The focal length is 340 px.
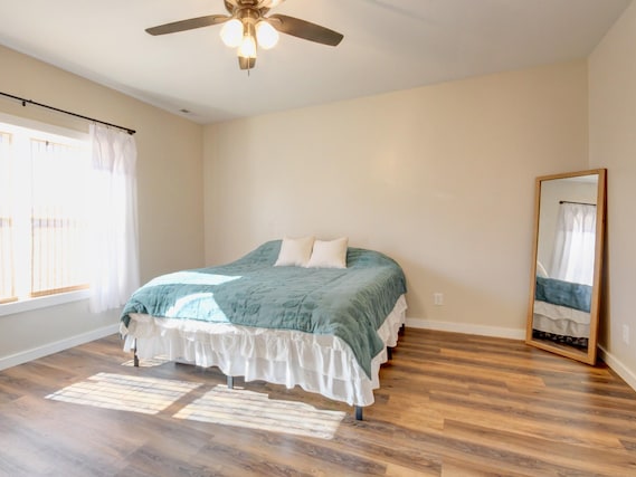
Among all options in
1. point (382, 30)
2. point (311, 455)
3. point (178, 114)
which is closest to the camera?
point (311, 455)

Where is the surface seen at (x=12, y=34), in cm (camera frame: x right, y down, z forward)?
(-226, -152, 244)

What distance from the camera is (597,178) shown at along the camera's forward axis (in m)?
2.83

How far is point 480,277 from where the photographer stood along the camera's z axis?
3.47m

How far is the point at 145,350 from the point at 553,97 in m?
4.14

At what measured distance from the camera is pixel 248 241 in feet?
14.8

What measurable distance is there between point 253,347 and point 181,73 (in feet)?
8.53

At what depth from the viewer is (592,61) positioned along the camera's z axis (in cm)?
300

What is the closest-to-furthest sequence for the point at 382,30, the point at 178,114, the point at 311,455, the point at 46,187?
the point at 311,455 < the point at 382,30 < the point at 46,187 < the point at 178,114

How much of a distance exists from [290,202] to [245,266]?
3.38 ft

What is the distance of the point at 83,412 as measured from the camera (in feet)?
6.55

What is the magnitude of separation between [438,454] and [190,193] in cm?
404

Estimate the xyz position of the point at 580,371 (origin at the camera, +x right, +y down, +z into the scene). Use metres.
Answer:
(1.94, 0.99, 2.62)

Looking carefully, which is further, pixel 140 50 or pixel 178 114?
pixel 178 114

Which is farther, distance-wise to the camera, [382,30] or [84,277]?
[84,277]

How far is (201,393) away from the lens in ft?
7.34

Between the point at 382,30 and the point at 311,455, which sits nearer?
the point at 311,455

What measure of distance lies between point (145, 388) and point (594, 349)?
3327mm

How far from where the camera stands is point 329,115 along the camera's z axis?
402 centimetres

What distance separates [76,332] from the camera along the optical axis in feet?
10.4

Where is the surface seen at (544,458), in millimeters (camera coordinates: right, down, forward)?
(1056, 1028, 1639)

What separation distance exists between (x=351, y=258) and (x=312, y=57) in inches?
77.0

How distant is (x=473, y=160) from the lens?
3475 millimetres
